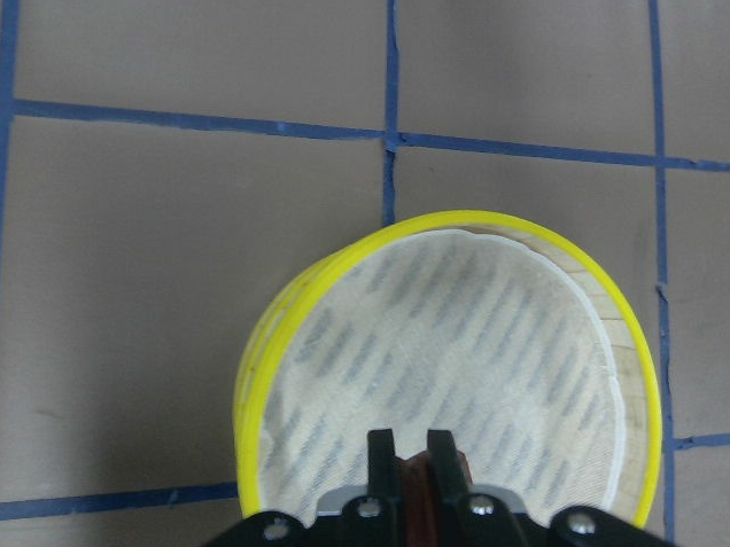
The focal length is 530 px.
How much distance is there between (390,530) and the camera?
0.350ft

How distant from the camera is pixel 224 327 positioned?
0.347 m

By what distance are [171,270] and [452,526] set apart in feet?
0.891

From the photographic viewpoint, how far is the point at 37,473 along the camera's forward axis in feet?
1.024

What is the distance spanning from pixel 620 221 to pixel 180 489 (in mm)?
386

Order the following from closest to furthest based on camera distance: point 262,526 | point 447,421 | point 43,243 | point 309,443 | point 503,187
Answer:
point 262,526 → point 309,443 → point 447,421 → point 43,243 → point 503,187

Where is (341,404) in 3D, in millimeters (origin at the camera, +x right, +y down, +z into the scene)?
(-12, 68, 275)

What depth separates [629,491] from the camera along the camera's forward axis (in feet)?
0.952

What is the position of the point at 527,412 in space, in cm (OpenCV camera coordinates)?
(9.3, 8.0, 30.4)

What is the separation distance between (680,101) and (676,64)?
0.108 ft

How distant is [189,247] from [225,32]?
148 mm

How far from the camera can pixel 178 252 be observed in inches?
13.47

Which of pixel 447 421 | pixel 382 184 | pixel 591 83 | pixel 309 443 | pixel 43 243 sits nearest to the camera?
pixel 309 443

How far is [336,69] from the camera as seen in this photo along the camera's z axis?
38.0 centimetres

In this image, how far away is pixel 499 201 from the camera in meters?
0.409

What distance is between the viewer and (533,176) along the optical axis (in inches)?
16.47

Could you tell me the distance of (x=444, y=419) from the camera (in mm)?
291

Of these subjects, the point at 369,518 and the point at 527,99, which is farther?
the point at 527,99

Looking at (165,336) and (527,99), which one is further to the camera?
(527,99)

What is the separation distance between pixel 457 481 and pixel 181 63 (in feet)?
1.065

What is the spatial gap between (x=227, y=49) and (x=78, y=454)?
0.275m

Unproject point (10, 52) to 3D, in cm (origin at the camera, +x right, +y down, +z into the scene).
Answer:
(-21.5, -13.5, 32.4)
